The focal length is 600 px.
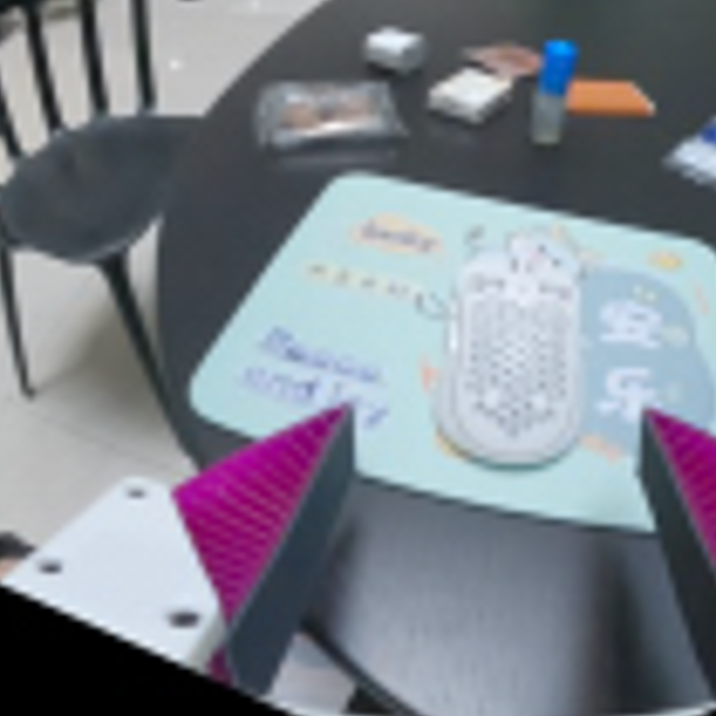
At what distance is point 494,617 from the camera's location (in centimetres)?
20.5

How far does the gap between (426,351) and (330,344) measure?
0.047 meters

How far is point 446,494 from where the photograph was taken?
24.1 cm

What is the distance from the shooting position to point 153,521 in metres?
0.109

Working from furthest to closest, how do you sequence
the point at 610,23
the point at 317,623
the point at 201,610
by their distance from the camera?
the point at 610,23, the point at 317,623, the point at 201,610

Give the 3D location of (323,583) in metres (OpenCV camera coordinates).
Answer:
(-0.017, 0.088, 0.220)

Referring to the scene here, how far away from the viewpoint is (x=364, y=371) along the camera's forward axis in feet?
0.938

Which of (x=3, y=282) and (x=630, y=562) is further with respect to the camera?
(x=3, y=282)

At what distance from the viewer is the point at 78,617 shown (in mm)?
78

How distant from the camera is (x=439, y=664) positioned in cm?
19.4

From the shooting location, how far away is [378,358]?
29.1 centimetres

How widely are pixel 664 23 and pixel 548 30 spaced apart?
9.06 inches

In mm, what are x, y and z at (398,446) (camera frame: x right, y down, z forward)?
(16, 39, 258)

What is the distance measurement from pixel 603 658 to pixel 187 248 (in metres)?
0.303

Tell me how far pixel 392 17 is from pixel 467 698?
708 millimetres

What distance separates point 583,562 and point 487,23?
0.646m

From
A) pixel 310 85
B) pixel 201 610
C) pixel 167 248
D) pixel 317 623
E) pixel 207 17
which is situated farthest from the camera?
pixel 207 17

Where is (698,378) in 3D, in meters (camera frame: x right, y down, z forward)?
(0.169, 0.018, 0.269)

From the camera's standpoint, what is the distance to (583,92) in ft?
1.606

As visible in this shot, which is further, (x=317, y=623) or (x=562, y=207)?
(x=562, y=207)

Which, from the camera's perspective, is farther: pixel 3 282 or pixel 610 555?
pixel 3 282

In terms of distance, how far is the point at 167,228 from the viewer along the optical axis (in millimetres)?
364

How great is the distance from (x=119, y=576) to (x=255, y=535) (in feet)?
0.109
